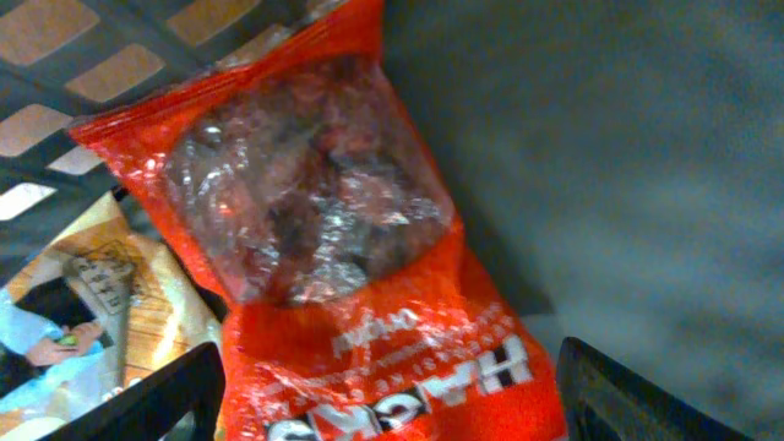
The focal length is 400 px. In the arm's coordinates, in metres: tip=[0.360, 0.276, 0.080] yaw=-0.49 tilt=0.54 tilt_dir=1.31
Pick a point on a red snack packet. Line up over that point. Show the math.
Red snack packet: at (404, 359)
Going straight down, the gripper lands at: (401, 338)
Gap right in the image ≈ 0.001 m
Gap up in the image ≈ -0.006 m
Image right, in the arm's axes = (cos(yaw), sin(yaw)) = (cos(-0.49), sin(-0.49)) = (0.882, -0.471)
Image up, in the arm's axes = (-sin(yaw), cos(yaw)) = (0.471, 0.882)
Move = gap right × image right + gap up × image up = 0.001 × (0.882, -0.471) + (-0.006) × (0.471, 0.882) = (-0.002, -0.006) m
New position = tip + move = (0.360, 0.276) + (-0.002, -0.006) = (0.358, 0.270) m
Length of the move = √((-0.002)² + (-0.006)²) = 0.006 m
Lined up before moving (within 0.02 m)? 0.006 < 0.02, so yes
